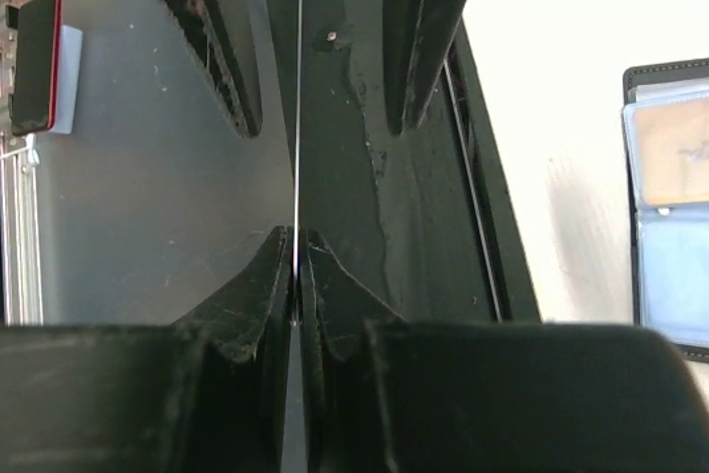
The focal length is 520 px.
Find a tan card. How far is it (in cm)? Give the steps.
Pixel: (684, 138)
Edge pixels: (682, 102), (690, 201)
Size in pixels = √((690 − 682)² + (201 − 102)²) = 99 px
True size ≈ 5.3 cm
Depth = focal length × true size / size in pixels = 520 × 5.3 / 99 = 27.8 cm
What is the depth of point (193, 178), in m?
0.481
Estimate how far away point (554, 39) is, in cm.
32.0
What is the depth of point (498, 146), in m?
0.334
